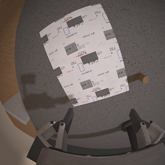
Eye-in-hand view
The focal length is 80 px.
Need to know the nearer one: the spot at pixel column 51, row 68 or the spot at pixel column 123, row 18.
The spot at pixel column 123, row 18
Need to know the nearer one: the spot at pixel column 133, row 135 or the cylinder @ column 142, row 78.
The cylinder @ column 142, row 78
Need to know the nearer one: the spot at pixel column 147, row 64 or the spot at pixel column 108, row 106.
The spot at pixel column 147, row 64
Need to know the nearer one: the spot at pixel column 57, row 100 or the spot at pixel column 118, row 65.
The spot at pixel column 118, row 65
Please compute the straight-line distance between the cylinder @ column 142, row 78 and the spot at pixel column 147, row 64.
6 cm
